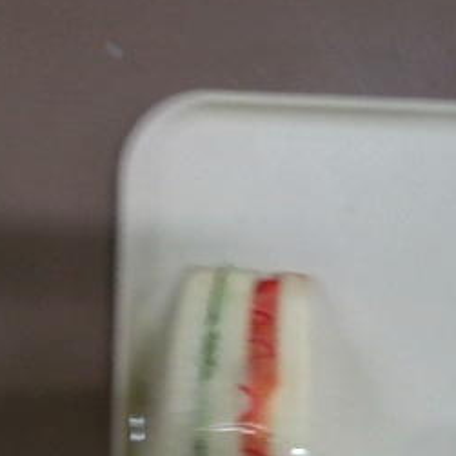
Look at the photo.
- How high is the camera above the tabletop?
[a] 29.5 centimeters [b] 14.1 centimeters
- a
